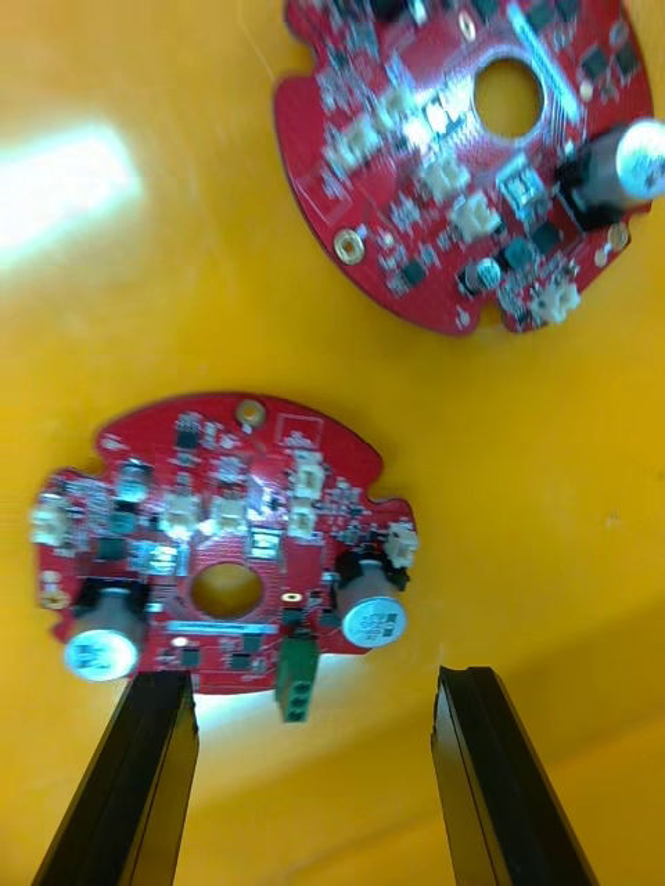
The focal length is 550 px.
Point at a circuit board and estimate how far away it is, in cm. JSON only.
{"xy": [169, 493], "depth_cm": 12.5}
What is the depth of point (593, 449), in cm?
15.3
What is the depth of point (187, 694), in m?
0.098
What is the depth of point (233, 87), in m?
0.116
